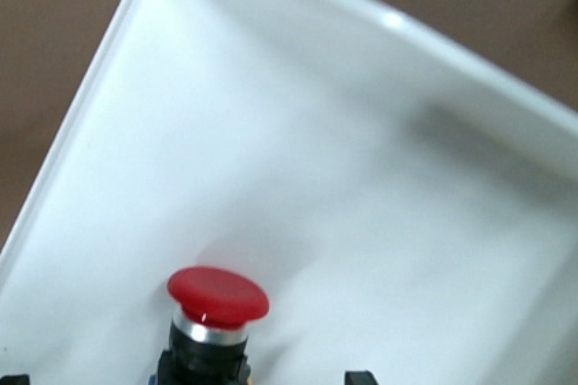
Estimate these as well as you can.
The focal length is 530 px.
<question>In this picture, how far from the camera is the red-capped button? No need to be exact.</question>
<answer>20 cm</answer>
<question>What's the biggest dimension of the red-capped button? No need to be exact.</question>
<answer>4 cm</answer>
